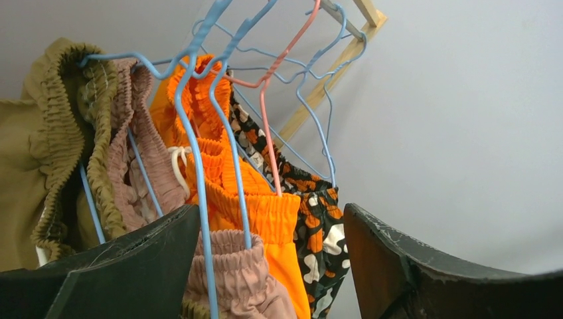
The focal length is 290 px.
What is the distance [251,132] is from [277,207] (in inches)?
7.64

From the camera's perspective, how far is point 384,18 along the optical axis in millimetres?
456

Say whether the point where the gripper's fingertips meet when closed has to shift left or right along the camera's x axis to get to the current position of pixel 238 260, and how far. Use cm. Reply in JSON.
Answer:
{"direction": "left", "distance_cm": 2.2}

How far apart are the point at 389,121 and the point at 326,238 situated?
1.229ft

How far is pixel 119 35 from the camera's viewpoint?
521 mm

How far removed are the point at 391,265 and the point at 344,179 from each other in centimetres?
58.0

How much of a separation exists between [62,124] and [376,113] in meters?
0.540

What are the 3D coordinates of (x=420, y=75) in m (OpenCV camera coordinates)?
(0.271, -0.174, 0.570)

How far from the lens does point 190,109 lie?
0.339 m

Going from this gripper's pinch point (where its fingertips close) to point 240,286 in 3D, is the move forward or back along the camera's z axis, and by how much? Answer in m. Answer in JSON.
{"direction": "forward", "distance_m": 0.030}

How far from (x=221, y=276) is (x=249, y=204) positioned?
0.229 ft

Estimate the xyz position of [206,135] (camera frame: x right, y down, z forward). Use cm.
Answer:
(-9.9, -3.3, 35.4)

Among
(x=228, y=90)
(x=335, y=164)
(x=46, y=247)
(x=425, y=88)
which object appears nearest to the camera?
(x=46, y=247)

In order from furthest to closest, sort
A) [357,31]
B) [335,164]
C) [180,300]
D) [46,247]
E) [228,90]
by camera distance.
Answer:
[335,164]
[357,31]
[228,90]
[46,247]
[180,300]

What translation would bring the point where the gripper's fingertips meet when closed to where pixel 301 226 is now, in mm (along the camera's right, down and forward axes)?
(27, 51, 192)

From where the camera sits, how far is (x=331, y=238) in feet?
1.045

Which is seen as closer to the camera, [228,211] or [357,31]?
[228,211]

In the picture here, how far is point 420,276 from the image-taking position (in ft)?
0.214

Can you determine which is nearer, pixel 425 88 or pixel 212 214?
pixel 212 214

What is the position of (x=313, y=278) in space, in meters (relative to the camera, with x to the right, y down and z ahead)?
(0.031, 0.130, 0.318)

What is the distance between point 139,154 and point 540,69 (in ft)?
2.182

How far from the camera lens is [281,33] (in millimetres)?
602

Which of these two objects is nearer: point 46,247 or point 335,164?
point 46,247

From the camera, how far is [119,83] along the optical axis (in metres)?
0.249

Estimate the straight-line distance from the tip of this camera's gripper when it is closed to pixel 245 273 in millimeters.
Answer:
58

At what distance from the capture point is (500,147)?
0.553 m

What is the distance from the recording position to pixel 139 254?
85 millimetres
